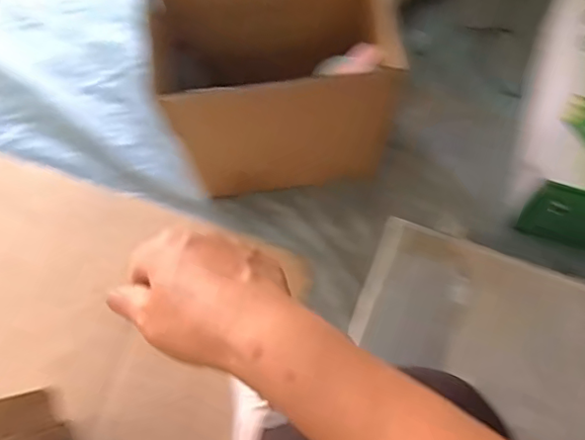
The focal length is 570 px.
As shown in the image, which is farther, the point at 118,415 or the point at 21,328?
the point at 21,328

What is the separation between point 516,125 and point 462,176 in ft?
0.398

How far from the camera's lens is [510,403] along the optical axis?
625 millimetres

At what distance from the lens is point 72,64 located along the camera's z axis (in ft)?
3.142

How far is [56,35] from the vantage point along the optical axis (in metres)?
0.970

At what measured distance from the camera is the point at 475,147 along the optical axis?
83.0 cm

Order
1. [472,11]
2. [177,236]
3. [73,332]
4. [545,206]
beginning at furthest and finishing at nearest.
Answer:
[472,11], [73,332], [545,206], [177,236]

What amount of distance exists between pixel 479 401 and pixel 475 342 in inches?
11.71

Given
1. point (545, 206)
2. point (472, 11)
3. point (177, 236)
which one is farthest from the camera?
point (472, 11)

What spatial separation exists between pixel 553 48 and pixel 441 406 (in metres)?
0.718

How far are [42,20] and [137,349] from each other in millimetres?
571

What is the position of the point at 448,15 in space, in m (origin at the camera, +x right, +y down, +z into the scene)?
(0.261, -0.333, 0.972)

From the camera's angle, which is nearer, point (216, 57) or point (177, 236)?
point (177, 236)

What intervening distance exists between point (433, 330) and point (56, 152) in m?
0.607

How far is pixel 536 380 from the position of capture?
625 mm

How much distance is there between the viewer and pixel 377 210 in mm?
806

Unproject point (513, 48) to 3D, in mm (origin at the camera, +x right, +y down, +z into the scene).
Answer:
(361, -273, 937)

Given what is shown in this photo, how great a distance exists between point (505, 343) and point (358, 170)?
29.7 cm

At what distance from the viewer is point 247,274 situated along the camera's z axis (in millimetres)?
292

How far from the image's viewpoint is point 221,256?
0.981ft

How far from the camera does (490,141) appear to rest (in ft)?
2.736

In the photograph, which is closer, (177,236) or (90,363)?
(177,236)

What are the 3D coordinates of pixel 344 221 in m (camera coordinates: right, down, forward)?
(0.076, 0.005, 0.814)
